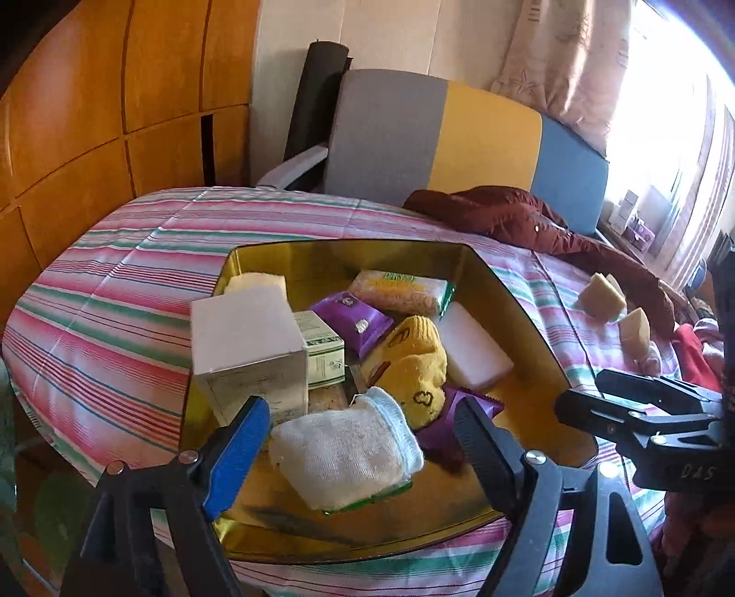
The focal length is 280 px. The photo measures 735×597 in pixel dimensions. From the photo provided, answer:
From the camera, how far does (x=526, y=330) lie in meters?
0.230

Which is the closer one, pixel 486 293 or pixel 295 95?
pixel 486 293

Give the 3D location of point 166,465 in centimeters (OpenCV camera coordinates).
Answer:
(-5.9, 4.4, 6.3)

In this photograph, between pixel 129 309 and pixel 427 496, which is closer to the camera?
pixel 427 496

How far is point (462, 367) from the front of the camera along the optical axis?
8.70 inches

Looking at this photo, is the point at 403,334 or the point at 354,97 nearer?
the point at 403,334

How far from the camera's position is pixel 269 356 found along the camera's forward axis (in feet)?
0.364

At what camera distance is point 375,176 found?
90.7cm

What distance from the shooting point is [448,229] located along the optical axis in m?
0.446

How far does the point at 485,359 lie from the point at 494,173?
0.879m

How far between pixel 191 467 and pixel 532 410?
257 mm

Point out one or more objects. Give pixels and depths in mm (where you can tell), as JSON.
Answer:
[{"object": "yellow sock", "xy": [414, 363], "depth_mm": 179}, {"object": "white block", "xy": [478, 353], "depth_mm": 234}, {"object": "rolled white sock", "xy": [345, 450], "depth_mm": 126}, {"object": "gold tray", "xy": [345, 257], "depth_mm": 301}, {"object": "white box", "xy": [248, 335], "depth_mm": 117}, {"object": "wooden wardrobe", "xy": [92, 115]}]

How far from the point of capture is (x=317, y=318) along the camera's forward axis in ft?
0.705

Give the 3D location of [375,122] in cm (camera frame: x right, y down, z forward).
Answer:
(5.1, -68.2, 80.0)

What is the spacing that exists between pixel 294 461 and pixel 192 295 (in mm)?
238

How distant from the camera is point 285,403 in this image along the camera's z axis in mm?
137

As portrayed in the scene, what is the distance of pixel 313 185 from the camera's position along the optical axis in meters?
1.012

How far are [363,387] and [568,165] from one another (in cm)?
113.3
